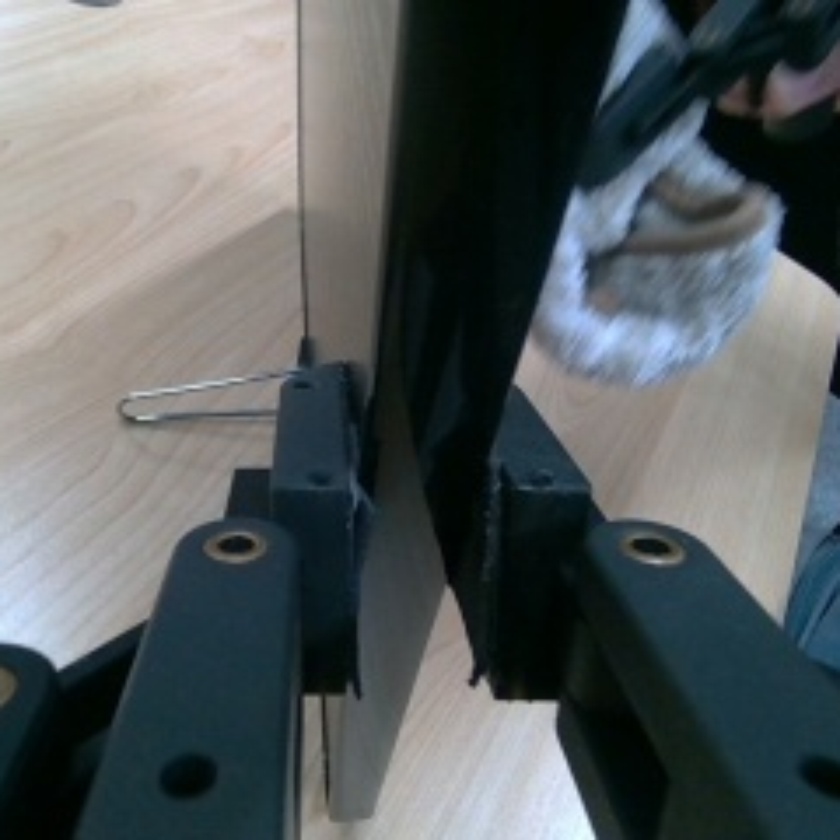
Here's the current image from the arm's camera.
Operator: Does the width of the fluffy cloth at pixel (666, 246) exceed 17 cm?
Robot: no
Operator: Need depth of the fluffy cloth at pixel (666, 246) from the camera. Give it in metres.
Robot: 0.209 m
